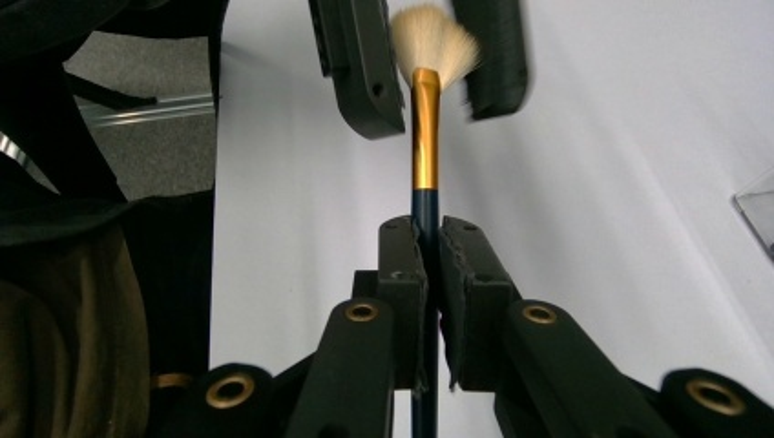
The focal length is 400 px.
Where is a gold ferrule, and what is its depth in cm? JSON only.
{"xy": [426, 83], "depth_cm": 9.3}
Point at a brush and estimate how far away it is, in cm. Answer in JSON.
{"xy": [437, 48], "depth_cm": 9.5}
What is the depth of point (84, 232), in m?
0.317
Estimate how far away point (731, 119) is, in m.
0.278
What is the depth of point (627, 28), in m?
0.329
